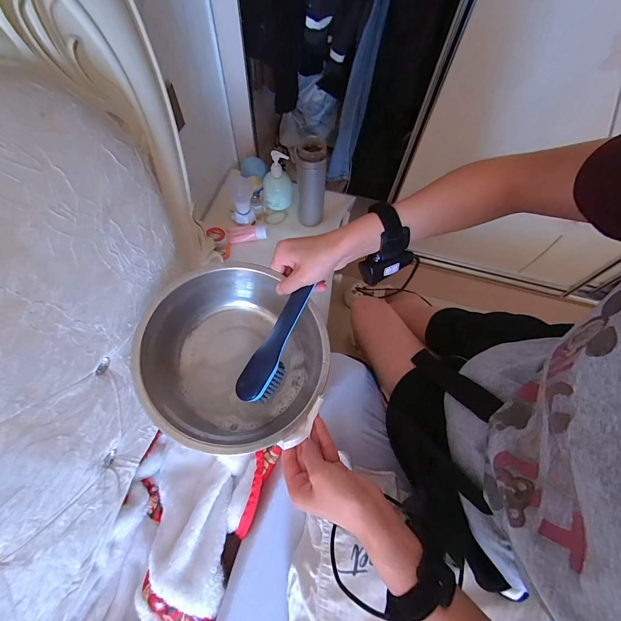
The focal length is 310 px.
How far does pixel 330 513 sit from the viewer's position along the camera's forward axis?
295mm

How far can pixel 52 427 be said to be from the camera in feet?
1.030

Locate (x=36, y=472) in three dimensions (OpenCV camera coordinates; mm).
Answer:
(-271, 160, 306)

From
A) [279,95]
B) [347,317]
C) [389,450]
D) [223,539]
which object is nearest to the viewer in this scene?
[223,539]

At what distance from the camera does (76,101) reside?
27.0 cm

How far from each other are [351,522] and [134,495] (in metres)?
0.379

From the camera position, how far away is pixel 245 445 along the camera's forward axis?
13.77 inches

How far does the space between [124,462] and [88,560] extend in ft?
0.377

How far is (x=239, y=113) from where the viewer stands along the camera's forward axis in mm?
789

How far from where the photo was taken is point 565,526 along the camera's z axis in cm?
19.9

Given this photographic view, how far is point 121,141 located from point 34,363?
0.761 ft

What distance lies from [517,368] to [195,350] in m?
0.411

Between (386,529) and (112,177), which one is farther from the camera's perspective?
(112,177)

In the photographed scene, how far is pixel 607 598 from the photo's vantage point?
0.158 m

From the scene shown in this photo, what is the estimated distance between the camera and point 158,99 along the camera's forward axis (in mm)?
392

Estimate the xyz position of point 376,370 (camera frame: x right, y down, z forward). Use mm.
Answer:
(126, 114, 590)

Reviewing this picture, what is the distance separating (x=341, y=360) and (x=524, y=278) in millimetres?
922

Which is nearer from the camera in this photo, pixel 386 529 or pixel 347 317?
pixel 386 529

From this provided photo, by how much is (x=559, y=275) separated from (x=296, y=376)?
1.106 metres

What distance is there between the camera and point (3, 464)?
27.7 centimetres

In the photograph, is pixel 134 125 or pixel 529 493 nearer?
pixel 529 493

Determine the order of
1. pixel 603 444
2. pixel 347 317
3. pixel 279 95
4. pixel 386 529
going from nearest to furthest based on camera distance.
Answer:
1. pixel 603 444
2. pixel 386 529
3. pixel 279 95
4. pixel 347 317

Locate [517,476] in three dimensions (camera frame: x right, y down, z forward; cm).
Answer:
(17.0, 13.6, 25.5)
